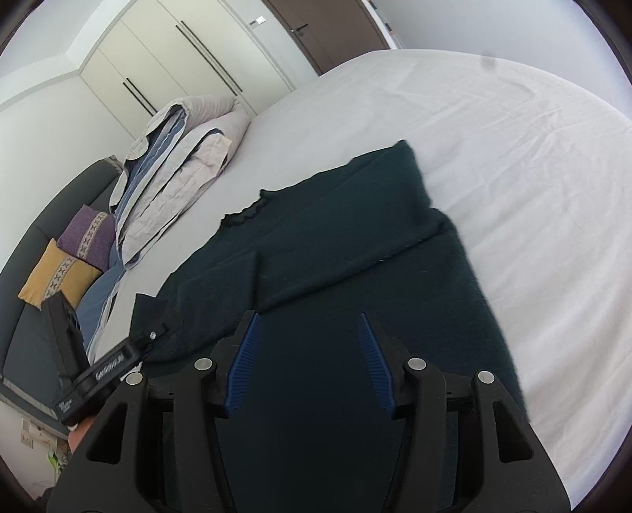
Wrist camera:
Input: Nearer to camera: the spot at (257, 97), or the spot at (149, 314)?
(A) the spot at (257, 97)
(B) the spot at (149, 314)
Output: B
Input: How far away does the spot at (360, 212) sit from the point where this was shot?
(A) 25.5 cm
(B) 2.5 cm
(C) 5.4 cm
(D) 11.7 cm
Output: A
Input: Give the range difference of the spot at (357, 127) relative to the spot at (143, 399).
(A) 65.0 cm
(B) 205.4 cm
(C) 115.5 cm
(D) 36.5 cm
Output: D
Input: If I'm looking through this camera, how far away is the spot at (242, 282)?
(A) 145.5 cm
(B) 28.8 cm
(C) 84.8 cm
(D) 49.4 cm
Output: B
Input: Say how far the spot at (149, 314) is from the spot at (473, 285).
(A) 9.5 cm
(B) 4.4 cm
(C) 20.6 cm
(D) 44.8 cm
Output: D
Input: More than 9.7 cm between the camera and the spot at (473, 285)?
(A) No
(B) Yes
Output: B
